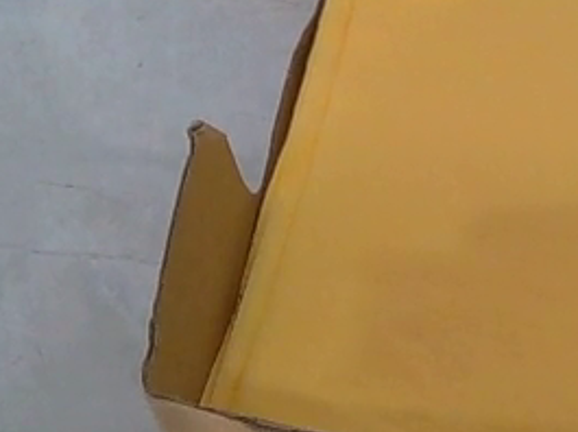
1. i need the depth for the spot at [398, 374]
Roughly 141 mm.
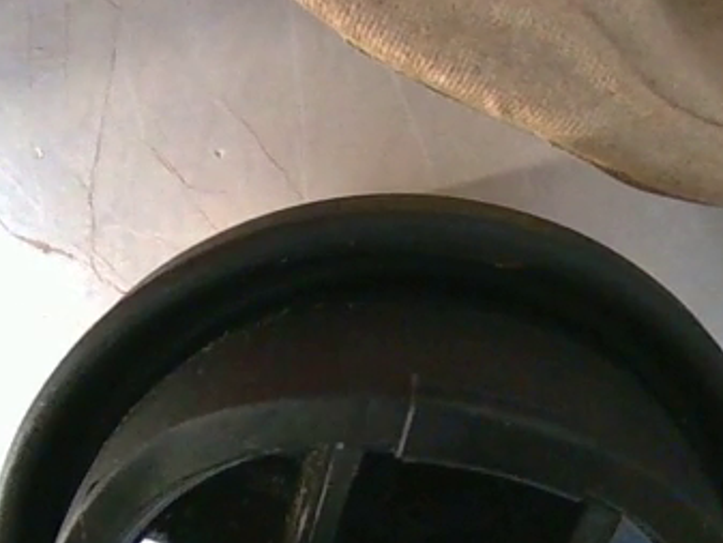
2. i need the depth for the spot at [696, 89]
Roughly 87 mm.
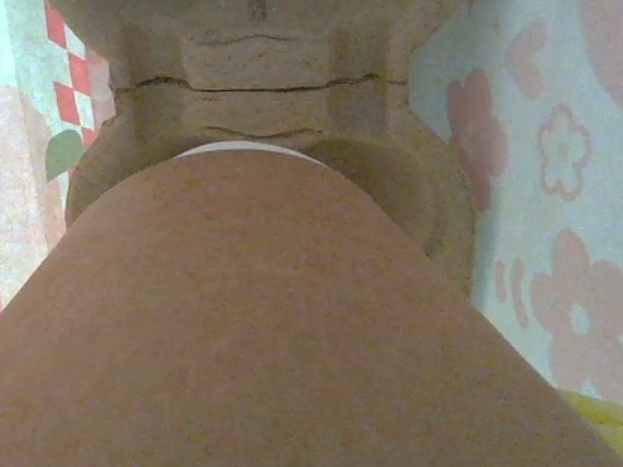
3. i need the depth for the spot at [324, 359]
Roughly 42 mm.
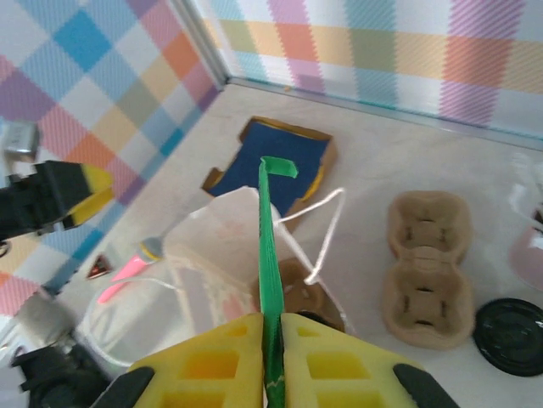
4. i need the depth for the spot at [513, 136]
Roughly 586 mm.
